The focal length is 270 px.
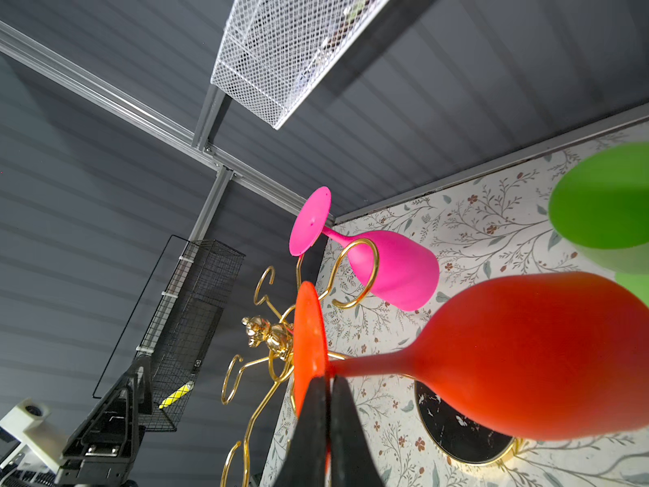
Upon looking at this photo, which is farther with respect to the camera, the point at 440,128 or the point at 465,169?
the point at 465,169

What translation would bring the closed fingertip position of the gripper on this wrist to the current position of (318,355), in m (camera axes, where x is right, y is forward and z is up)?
(-0.003, 0.011, 0.008)

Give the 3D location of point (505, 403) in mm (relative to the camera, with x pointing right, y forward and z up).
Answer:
(73, 109, -60)

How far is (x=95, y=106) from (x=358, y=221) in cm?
71.7

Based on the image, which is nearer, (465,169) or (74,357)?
(465,169)

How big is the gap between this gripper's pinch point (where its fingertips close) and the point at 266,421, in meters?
0.848

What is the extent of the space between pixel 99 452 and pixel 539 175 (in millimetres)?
659

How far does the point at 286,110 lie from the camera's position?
371mm

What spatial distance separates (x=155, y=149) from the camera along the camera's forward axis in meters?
0.731

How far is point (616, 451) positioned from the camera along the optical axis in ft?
0.847

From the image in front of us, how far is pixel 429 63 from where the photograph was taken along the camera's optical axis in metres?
0.390

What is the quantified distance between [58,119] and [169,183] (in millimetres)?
251

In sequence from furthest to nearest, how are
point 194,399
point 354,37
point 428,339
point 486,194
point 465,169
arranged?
1. point 194,399
2. point 465,169
3. point 486,194
4. point 354,37
5. point 428,339

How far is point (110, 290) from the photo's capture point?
649mm

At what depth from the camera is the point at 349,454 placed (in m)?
0.063

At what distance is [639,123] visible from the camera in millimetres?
332

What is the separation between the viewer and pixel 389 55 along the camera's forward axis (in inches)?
15.65

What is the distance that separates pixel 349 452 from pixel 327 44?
13.80 inches

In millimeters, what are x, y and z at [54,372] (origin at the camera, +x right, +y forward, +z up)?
(-563, 585, -251)

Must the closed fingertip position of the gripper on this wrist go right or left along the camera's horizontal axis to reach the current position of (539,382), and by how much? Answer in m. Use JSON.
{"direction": "right", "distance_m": 0.084}

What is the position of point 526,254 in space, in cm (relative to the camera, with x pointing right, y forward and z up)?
(29.1, 38.6, -1.5)

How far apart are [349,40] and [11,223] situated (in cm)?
75.3

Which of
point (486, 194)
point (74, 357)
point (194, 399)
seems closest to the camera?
point (486, 194)

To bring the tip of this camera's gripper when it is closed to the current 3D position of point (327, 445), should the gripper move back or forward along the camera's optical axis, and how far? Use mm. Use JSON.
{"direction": "back", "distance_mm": 25}

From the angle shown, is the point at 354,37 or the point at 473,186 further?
the point at 473,186

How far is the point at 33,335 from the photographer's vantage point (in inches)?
22.61

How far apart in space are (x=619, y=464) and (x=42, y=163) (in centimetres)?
102.9
